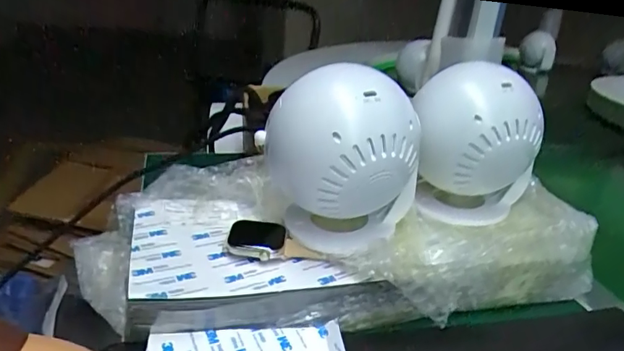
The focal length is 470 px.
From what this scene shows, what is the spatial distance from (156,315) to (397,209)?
188 millimetres

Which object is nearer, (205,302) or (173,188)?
(205,302)

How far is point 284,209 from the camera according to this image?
380 mm

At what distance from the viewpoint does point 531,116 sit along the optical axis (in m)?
0.351

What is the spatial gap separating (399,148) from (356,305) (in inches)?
4.42

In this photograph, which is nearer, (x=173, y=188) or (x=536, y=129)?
(x=536, y=129)

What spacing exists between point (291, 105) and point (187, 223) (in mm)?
131

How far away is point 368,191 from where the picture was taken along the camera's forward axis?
0.312m

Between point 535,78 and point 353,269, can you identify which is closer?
point 353,269

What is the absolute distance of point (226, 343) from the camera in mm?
295

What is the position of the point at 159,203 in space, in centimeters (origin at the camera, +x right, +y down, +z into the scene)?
(-12.3, 2.3, 38.3)

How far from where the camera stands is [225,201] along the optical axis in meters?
0.396

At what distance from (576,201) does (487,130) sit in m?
0.969

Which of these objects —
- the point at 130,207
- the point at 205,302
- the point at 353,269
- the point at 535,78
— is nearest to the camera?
the point at 205,302

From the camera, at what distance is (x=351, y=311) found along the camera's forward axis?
1.066 feet

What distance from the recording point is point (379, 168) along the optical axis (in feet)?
0.974

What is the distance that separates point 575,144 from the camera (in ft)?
3.747

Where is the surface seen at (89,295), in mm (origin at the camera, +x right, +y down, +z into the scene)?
(-155, 84, 331)

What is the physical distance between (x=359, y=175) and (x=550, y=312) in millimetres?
207

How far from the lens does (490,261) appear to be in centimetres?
34.1

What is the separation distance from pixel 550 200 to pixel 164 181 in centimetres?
32.9

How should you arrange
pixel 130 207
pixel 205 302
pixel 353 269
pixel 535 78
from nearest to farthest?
pixel 205 302
pixel 353 269
pixel 130 207
pixel 535 78

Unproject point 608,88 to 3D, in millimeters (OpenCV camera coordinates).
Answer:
(724, -212, 1158)
